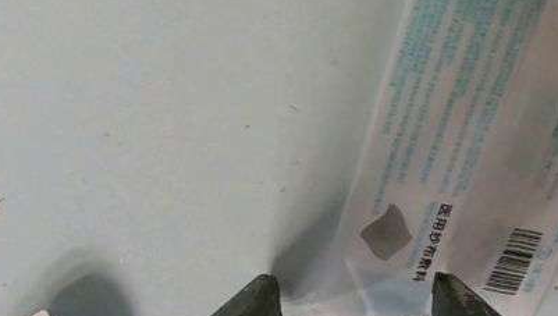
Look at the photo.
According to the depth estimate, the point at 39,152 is 13.6 centimetres from the camera.
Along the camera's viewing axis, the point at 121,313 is 15.3 centimetres out.
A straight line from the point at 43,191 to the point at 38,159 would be 0.8 centimetres long.
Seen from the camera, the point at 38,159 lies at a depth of 13.7 centimetres.
